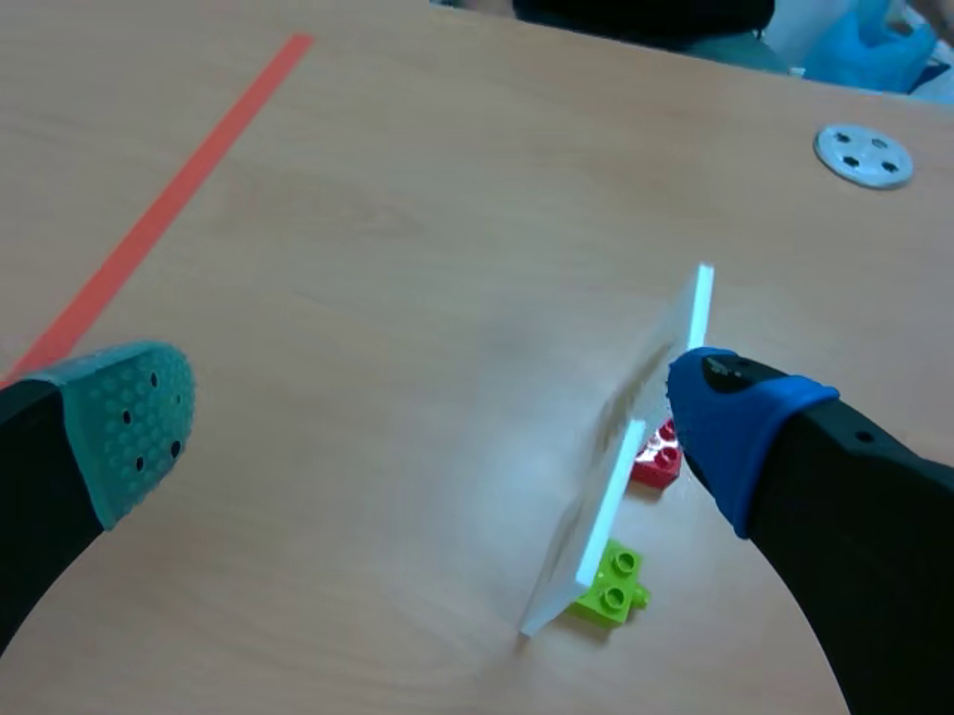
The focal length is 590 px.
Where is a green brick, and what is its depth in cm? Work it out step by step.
Location: (614, 592)
Opposite edges: (597, 624), (639, 555)
Apparent size = sqrt((639 - 597)^2 + (624 - 555)^2) = 81 px
Physical size: about 3.6 cm
Depth = focal length * physical size / apparent size = 590 * 3.6 / 81 = 26.2 cm
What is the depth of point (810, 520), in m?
0.081
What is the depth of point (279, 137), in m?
0.417
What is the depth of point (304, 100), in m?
0.440
